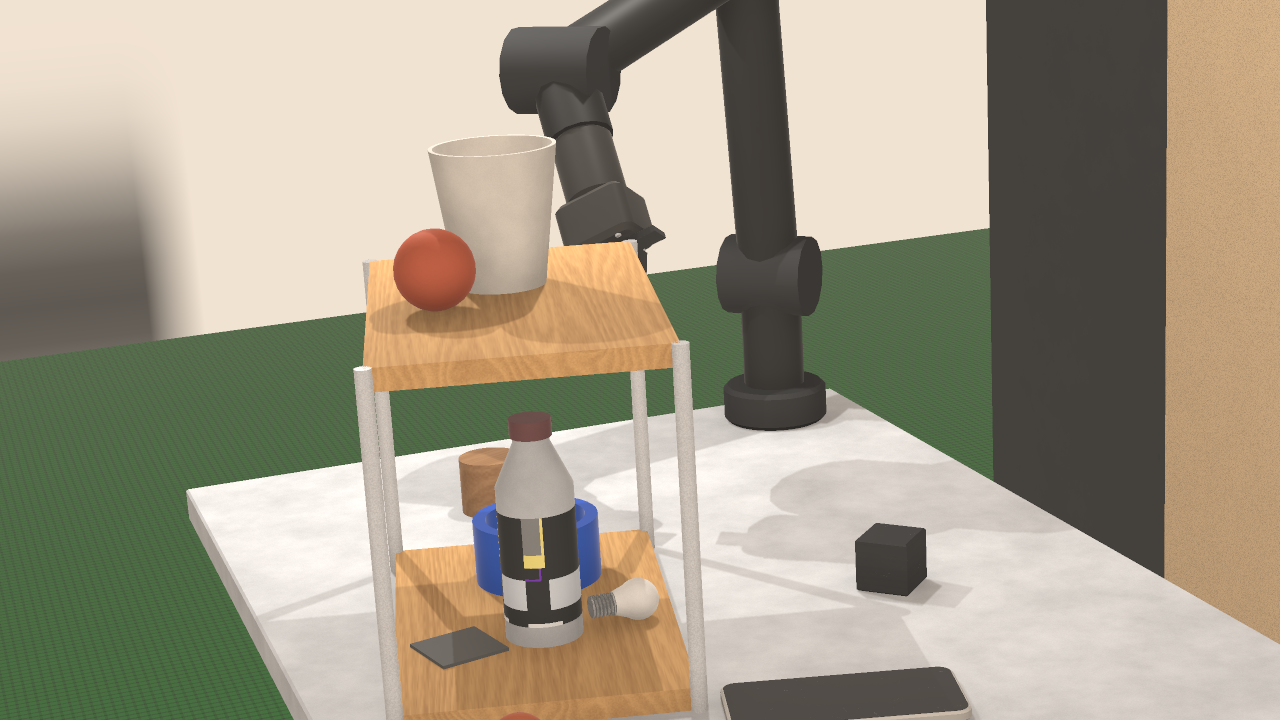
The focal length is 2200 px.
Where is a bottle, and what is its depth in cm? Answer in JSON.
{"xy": [537, 538], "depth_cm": 151.6}
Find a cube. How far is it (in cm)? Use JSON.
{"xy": [891, 559], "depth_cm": 163.1}
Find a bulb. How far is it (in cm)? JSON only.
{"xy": [626, 601], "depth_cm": 156.2}
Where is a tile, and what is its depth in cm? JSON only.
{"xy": [459, 647], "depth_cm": 153.9}
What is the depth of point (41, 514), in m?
4.635
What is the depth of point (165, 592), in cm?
413.8
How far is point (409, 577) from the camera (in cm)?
168.8
